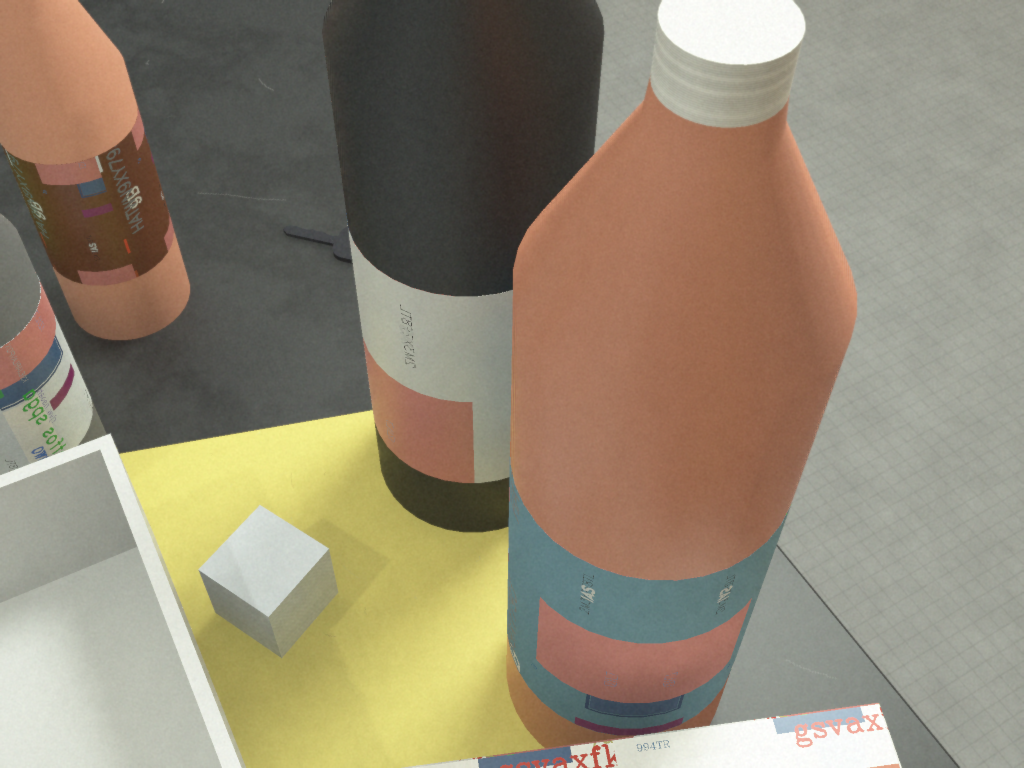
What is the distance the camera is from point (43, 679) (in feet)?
1.579

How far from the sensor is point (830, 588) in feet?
4.709

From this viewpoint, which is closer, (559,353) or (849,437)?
(559,353)

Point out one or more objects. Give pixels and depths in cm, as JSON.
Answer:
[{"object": "block", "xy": [270, 580], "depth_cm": 47.2}]

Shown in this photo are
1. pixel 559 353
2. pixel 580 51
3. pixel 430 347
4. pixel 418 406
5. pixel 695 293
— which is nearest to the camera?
pixel 695 293

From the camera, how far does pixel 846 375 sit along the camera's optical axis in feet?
5.374

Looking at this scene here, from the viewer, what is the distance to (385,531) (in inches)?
20.83

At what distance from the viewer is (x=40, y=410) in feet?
1.565

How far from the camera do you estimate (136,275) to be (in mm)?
567

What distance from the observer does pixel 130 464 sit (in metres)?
0.550

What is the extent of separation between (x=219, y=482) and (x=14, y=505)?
0.330 ft

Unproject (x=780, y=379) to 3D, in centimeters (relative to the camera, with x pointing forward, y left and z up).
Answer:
(28.0, -6.3, 0.1)

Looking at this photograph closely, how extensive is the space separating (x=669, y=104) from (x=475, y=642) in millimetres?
301

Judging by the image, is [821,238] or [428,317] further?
[428,317]

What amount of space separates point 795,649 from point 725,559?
0.587 feet

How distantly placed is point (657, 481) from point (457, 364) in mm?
149

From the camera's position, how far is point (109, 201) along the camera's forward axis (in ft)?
1.736

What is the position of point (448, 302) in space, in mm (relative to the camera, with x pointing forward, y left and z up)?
(410, 22, 28)
